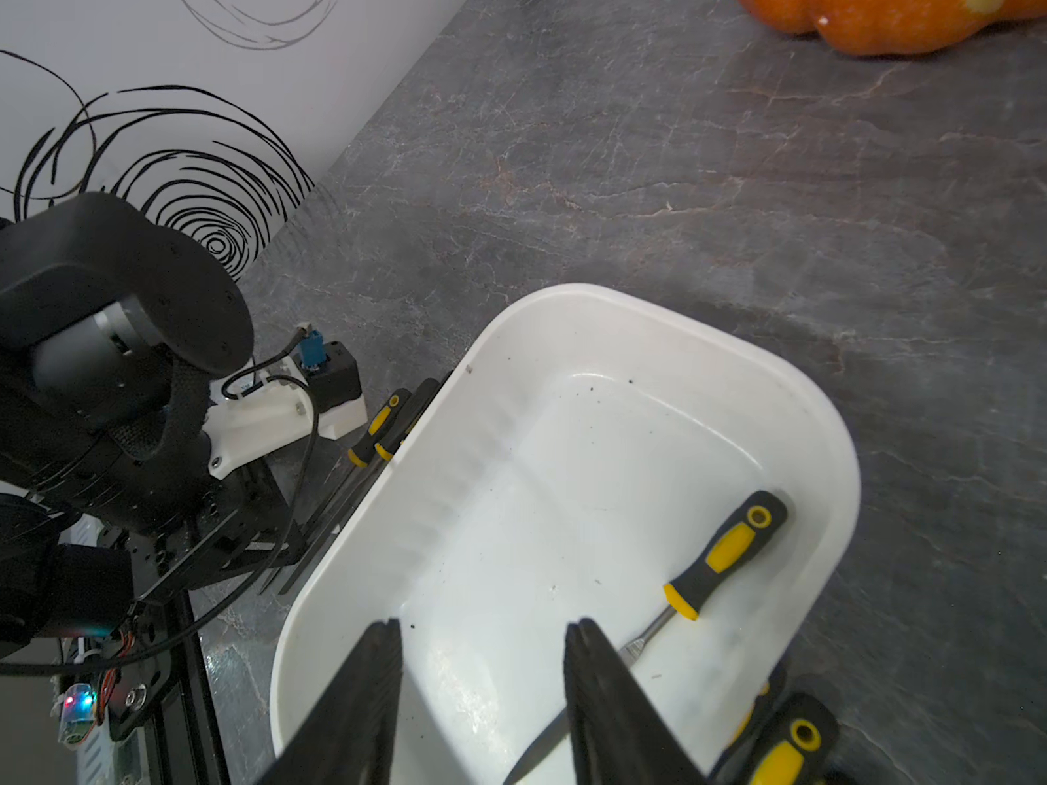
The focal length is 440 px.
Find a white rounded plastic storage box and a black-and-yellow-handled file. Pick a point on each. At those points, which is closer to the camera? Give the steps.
White rounded plastic storage box: pixel (608, 420), depth ≈ 24.3 cm
Black-and-yellow-handled file: pixel (757, 519), depth ≈ 18.6 cm
Compare the depths: 18.6 < 24.3
Closer to the camera: black-and-yellow-handled file
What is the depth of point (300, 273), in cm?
47.1
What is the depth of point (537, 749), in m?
0.199
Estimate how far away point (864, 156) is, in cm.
23.8
